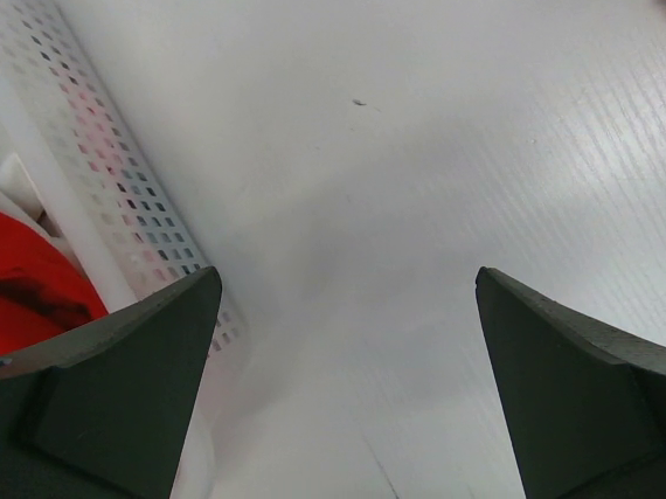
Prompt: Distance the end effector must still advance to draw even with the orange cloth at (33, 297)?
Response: 5 millimetres more.

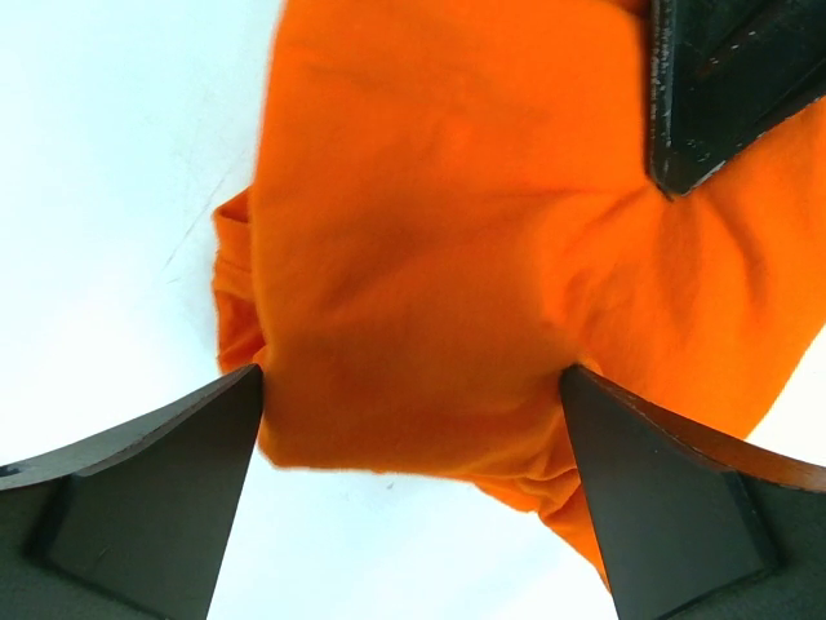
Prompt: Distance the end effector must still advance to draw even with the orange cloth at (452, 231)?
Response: 26 millimetres more.

